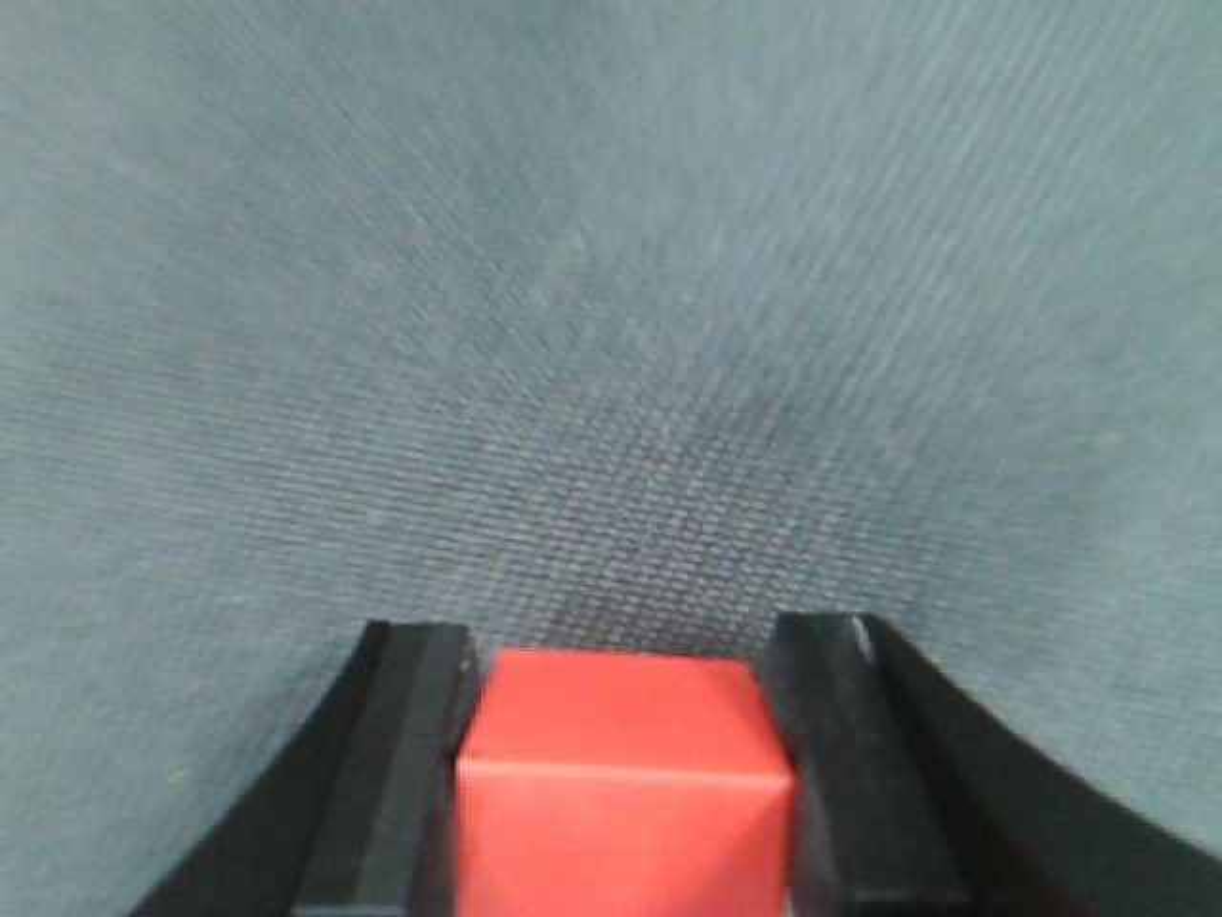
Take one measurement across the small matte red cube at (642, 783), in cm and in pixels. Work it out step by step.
Physical span ~ 3.3 cm
Opposite edges: (457, 783), (793, 783)
Apparent span = 793 - 457 = 336 px
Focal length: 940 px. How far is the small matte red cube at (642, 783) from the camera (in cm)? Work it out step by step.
Depth = focal length * physical span / apparent span = 940 * 3.3 / 336 = 9.2 cm
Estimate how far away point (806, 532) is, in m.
0.132
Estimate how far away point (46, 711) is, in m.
0.134
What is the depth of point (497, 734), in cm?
9.7
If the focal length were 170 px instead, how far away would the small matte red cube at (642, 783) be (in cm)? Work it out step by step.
Depth = focal length * physical span / apparent span = 170 * 3.3 / 336 = 1.7 cm
